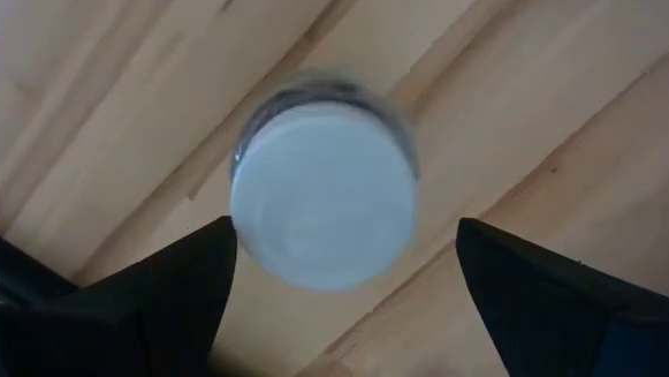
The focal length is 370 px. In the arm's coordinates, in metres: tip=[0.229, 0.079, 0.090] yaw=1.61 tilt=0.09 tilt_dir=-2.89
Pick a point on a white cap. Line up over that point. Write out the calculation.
White cap: at (324, 206)
Spot straight below the gripper: (354, 238)
Offset right in the image ≈ -0.009 m
Offset up in the image ≈ 0.014 m
Image right, in the arm's axes = (cos(yaw), sin(yaw)) = (cos(1.61), sin(1.61)) = (-0.039, 0.999)
Image up, in the arm's axes = (-sin(yaw), cos(yaw)) = (-0.999, -0.039)
Move = offset right · image right + offset up · image up = -0.009 · (-0.039, 0.999) + 0.014 · (-0.999, -0.039) = (-0.014, -0.010) m
Goal = tip + move = (0.229, 0.079) + (-0.014, -0.010) = (0.215, 0.069) m
Length of the move = √((-0.014)² + (-0.010)²) = 0.017 m
Lined up to begin with (within 0.02 m)? 0.017 < 0.02, so yes
